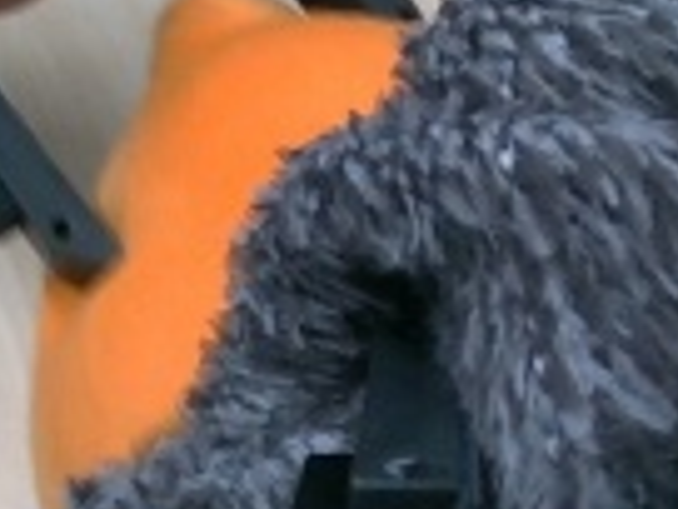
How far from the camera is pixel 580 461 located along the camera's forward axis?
76 millimetres

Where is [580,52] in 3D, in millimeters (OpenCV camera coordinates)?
(19, -15, 82)

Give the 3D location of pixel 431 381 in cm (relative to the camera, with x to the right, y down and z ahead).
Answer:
(0.7, 1.0, 8.5)

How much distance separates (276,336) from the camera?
9.5cm

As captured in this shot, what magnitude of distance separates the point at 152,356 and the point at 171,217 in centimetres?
2.4

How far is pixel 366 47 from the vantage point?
0.17 metres

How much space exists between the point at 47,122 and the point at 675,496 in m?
0.30

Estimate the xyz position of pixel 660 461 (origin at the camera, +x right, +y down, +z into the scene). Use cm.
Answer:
(2.3, 1.5, 7.6)

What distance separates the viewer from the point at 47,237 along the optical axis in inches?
6.92

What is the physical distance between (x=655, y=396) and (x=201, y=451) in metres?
0.04

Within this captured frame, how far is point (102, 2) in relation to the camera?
391 millimetres

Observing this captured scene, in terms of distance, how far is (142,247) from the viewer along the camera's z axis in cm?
17.2

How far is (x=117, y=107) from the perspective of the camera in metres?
0.35

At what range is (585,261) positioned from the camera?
79 mm

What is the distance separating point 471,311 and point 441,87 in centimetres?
1.9

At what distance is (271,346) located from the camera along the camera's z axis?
0.313 ft

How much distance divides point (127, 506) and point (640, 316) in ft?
0.15
